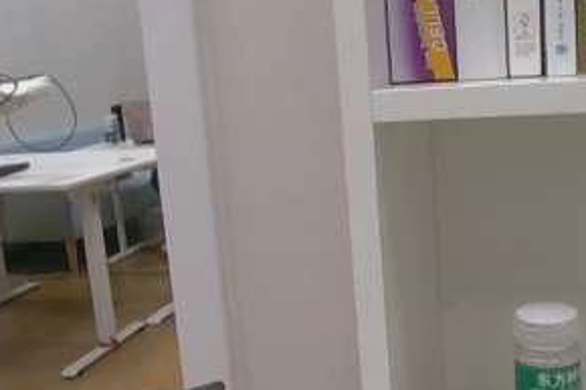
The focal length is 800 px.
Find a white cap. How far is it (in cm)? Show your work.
Position in the image: (544, 324)
Edge pixels: (514, 327), (578, 327)
Apparent size = 578 − 514 = 64 px
Actual size ≈ 3.9 cm
Distance from the camera = focal length × actual size ÷ apparent size = 800 × 3.9 ÷ 64 = 48.8 cm
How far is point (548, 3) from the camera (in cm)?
47.0
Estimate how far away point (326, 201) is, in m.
0.727
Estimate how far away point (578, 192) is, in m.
0.673
